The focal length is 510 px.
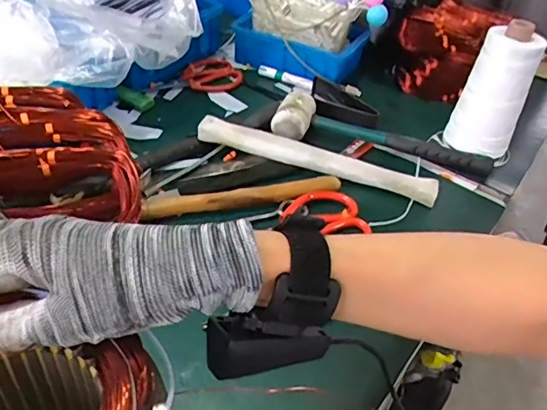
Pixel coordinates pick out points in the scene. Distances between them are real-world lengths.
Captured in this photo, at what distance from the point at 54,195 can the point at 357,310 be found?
39.6cm

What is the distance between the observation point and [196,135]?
2.075ft

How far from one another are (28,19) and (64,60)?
2.70 inches

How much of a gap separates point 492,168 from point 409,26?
27.8 centimetres

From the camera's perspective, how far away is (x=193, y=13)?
0.665 m

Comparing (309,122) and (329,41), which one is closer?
(309,122)

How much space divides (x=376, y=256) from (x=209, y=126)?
15.88 inches

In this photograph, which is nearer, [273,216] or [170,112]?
[273,216]

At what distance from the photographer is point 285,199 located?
57.9cm

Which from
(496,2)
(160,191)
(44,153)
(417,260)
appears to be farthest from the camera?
(496,2)

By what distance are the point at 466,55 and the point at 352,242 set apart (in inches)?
25.39

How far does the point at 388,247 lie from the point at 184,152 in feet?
1.356

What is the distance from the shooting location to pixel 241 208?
0.564m

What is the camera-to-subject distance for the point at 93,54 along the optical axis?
62.6cm

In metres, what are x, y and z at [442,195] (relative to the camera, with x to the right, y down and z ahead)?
(0.206, -0.011, 0.621)

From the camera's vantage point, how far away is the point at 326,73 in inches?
30.23

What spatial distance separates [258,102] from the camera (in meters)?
0.749

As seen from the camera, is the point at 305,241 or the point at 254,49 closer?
the point at 305,241

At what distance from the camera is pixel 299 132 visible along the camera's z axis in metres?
0.645

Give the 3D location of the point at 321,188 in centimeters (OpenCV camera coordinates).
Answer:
(5.5, -1.8, 58.2)

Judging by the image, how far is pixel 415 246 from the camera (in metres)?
0.281

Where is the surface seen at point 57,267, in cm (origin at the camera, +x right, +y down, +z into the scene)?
(-9.7, 2.8, 22.8)

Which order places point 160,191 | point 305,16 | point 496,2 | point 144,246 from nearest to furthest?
point 144,246 → point 160,191 → point 305,16 → point 496,2
